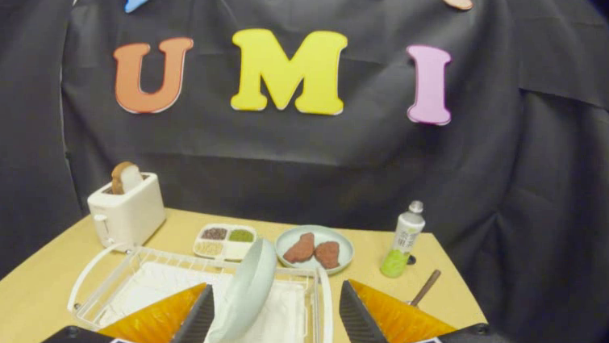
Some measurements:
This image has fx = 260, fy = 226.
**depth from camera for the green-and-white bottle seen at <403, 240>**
50.8 cm

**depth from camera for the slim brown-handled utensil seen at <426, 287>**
33.1 cm

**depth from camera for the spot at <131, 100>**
69.6 cm

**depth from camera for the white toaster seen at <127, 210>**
48.1 cm

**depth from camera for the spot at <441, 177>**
81.6 cm

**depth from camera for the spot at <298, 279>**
49.9 cm

